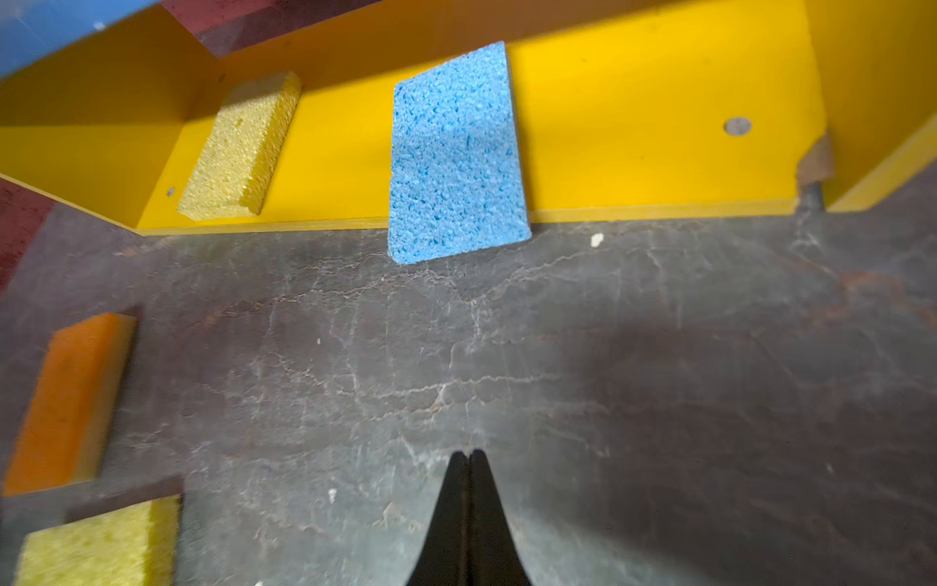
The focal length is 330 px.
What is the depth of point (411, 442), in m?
0.17
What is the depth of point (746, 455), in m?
0.12
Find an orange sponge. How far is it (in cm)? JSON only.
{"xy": [83, 348], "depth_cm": 25.6}
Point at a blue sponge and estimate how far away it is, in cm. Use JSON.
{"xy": [457, 186], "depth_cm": 17.4}
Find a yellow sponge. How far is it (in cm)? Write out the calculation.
Pixel: (229, 181)
Edges: (214, 218), (277, 73)
Size in the image = sqrt((277 - 214)^2 + (218 - 73)^2) = 158 px
Physical size: about 12.4 cm
Distance from the camera = focal length * physical size / size in the image = 330 * 12.4 / 158 = 25.9 cm
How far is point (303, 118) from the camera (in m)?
0.27
